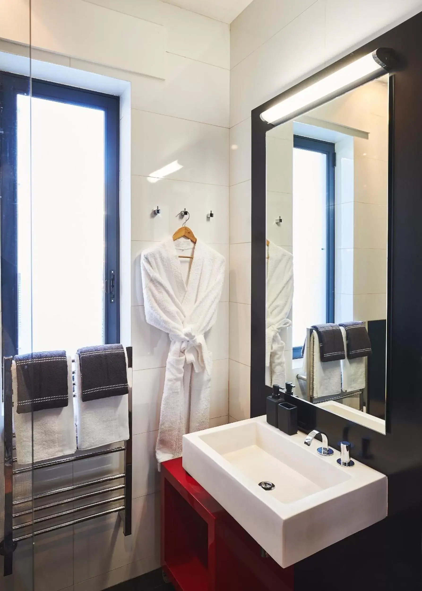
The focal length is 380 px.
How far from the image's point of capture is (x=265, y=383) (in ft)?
5.62

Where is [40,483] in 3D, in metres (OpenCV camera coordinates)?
(-0.72, 0.79, 1.61)

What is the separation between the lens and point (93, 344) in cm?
187

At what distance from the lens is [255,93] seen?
1.75 m

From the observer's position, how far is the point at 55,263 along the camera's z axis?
1746 millimetres

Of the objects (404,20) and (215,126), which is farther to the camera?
(215,126)

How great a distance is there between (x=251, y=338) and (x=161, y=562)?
1.06m

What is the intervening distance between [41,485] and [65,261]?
0.97 metres

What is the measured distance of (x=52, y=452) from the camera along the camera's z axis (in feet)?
4.82

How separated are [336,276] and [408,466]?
0.62 m

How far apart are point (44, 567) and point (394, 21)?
7.75 feet

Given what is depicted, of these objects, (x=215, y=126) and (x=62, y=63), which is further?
(x=215, y=126)

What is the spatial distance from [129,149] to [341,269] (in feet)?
3.46

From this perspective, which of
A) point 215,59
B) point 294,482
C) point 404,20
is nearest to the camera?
point 404,20

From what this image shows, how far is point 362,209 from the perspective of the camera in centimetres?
124

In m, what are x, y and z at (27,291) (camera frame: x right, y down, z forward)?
(-0.49, -0.01, 1.02)

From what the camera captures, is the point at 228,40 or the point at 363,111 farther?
the point at 228,40

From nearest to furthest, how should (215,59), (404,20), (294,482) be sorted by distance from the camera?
(404,20) → (294,482) → (215,59)

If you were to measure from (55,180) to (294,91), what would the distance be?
3.59ft

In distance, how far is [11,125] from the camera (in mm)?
1016

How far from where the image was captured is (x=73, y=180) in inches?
70.4

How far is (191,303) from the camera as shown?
178 centimetres

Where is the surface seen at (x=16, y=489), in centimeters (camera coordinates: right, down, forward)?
(-54, 54, 105)
